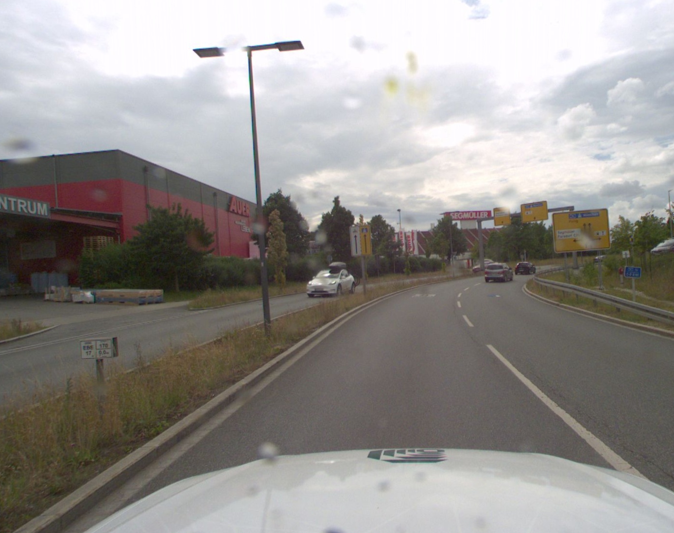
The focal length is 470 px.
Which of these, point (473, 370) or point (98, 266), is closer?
point (473, 370)

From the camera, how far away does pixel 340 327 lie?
12490 millimetres

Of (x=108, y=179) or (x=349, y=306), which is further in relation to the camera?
(x=108, y=179)

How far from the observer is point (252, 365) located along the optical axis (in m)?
7.40

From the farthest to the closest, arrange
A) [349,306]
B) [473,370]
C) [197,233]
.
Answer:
[197,233]
[349,306]
[473,370]

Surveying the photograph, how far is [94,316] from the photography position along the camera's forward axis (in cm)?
2117

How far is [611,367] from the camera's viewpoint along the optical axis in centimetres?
662

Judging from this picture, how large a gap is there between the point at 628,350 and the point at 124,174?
136 feet

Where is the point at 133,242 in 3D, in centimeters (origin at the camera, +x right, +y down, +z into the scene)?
(-1346, -160, 3419)

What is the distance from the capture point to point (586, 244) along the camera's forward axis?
72.0 ft

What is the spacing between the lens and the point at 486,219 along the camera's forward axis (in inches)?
2133

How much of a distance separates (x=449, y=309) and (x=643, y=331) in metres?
7.70

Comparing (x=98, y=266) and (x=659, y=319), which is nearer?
(x=659, y=319)

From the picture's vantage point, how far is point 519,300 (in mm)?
20085

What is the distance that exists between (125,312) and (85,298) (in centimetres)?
850

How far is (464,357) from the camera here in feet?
25.7

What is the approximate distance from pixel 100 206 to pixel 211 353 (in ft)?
121

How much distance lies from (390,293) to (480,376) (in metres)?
20.4

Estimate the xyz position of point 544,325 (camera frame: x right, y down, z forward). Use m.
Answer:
(5.53, 1.54, 11.81)

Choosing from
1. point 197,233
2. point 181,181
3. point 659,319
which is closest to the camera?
point 659,319

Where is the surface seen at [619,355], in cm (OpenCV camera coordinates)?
(487, 151, 748)

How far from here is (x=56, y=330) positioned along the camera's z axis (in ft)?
52.2

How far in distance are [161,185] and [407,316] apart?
3775 cm
